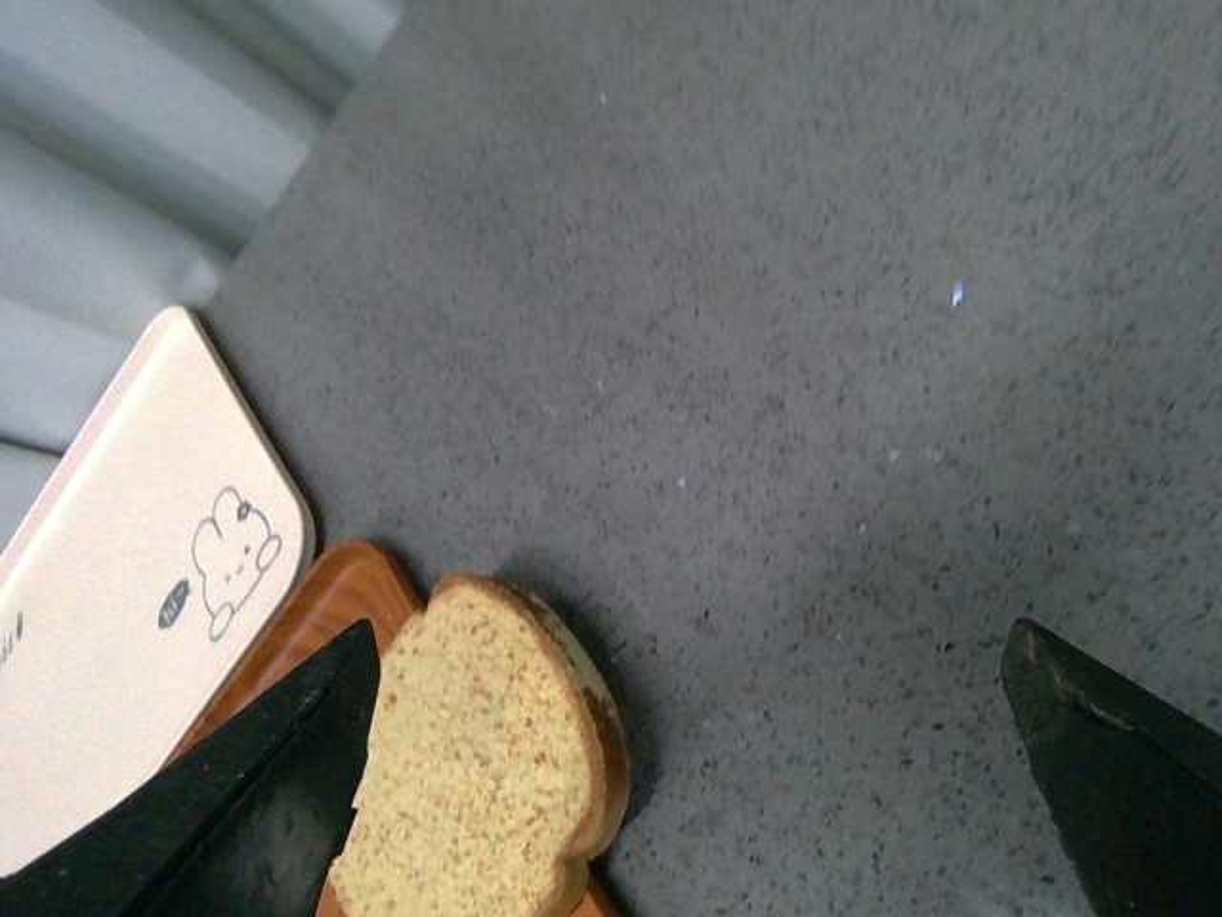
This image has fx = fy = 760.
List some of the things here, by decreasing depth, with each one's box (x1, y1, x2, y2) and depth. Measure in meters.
1. white plastic cutting board: [0, 308, 313, 875]; 0.453 m
2. brown wooden cutting board: [176, 541, 617, 917]; 0.355 m
3. bread slice: [330, 575, 628, 917]; 0.243 m

